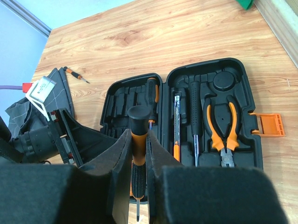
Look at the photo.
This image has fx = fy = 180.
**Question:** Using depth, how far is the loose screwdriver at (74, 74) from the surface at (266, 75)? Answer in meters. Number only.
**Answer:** 0.505

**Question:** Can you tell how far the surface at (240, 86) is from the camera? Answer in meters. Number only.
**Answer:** 0.302

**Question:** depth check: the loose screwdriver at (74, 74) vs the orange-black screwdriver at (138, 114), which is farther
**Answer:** loose screwdriver

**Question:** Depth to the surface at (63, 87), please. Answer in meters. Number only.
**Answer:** 0.563

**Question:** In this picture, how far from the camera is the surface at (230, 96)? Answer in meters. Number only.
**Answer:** 0.306

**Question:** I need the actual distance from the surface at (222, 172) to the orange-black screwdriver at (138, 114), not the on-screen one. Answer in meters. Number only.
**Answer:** 0.088

